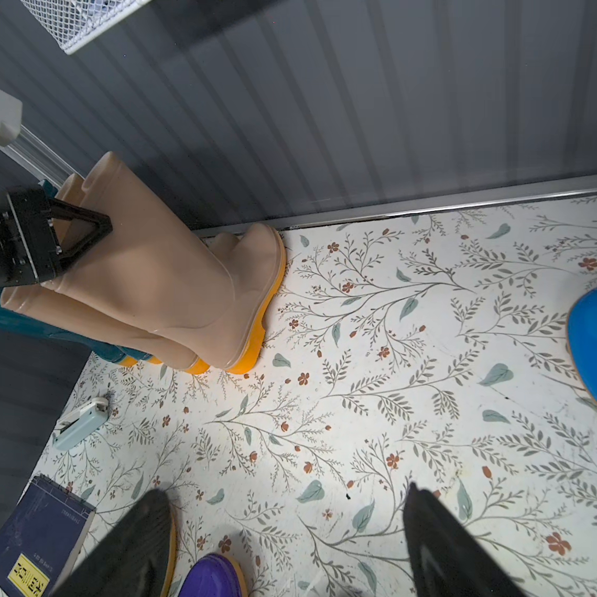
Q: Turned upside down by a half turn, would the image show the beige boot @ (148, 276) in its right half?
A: Yes
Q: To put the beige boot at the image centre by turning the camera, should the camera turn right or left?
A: Left
